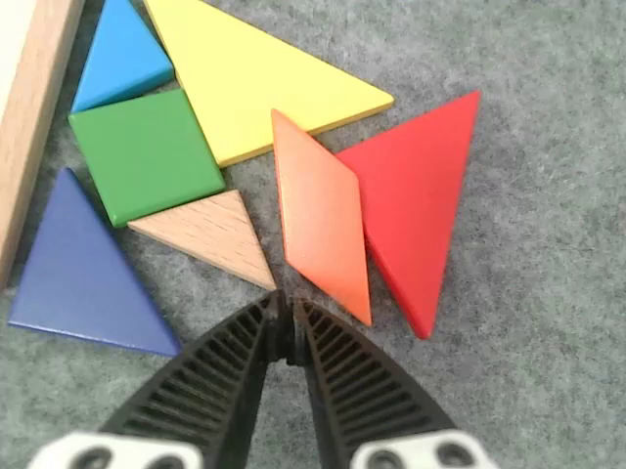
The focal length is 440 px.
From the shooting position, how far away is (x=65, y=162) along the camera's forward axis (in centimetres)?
13.7

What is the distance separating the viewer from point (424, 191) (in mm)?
151

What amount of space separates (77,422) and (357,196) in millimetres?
106

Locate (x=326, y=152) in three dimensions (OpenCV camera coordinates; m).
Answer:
(0.006, -0.024, 0.141)

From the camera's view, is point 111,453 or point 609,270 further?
point 609,270

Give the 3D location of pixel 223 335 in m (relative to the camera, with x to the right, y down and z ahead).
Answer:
(-0.020, 0.025, 0.105)

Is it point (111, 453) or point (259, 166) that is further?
point (259, 166)

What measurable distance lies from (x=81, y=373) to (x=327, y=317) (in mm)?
74

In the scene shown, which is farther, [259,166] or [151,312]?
[259,166]

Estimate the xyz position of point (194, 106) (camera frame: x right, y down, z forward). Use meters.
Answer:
(-0.036, -0.039, 0.141)

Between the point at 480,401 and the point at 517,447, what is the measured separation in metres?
0.022

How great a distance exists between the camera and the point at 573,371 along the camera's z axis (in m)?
0.167

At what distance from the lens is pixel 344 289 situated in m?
0.140

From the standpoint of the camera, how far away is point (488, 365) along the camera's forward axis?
0.523ft

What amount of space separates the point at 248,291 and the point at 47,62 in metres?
0.091

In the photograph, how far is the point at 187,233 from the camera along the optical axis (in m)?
0.134

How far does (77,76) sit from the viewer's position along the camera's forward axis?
0.142 m

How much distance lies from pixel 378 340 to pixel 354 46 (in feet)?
0.351

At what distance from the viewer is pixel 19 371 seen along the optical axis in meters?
0.125

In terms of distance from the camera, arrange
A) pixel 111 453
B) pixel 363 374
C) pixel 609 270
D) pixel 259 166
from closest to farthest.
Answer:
pixel 111 453, pixel 363 374, pixel 259 166, pixel 609 270

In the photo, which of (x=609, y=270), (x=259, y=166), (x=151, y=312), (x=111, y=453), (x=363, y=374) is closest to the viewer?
(x=111, y=453)

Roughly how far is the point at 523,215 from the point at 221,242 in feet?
0.379

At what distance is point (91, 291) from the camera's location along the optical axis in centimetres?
12.5
